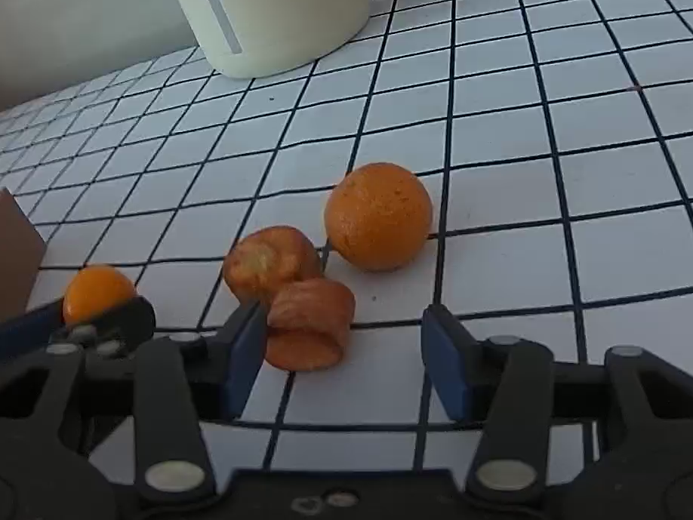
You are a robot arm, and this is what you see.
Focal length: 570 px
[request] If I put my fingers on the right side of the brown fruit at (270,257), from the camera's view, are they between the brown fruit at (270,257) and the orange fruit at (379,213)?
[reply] Yes.
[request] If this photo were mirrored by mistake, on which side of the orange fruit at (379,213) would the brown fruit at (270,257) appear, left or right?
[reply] Right.
